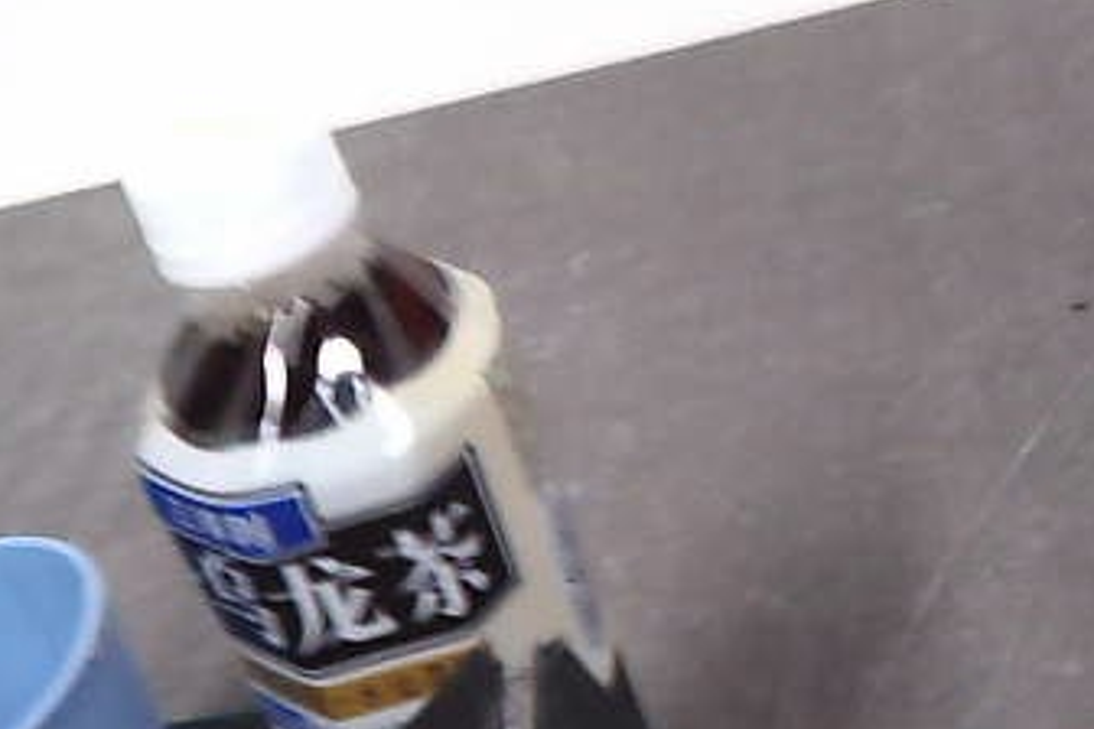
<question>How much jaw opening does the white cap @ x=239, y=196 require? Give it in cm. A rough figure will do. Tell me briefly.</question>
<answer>To grasp the white cap @ x=239, y=196, the gripper must open about 3 cm.</answer>
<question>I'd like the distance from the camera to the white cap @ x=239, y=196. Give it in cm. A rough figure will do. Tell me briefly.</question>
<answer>The white cap @ x=239, y=196 is at a depth of 21 cm.</answer>
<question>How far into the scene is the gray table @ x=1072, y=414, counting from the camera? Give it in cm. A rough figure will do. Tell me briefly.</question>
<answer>Measured from the camera, the gray table @ x=1072, y=414 is 41 cm away.</answer>
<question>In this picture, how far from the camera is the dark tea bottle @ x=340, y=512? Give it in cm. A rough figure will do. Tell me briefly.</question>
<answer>The z-distance from the camera to the dark tea bottle @ x=340, y=512 is 21 cm.</answer>
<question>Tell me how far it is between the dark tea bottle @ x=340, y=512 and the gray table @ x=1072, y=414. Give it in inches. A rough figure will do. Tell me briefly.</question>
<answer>The estimated distance from the gray table @ x=1072, y=414 to the dark tea bottle @ x=340, y=512 is 11 in.</answer>
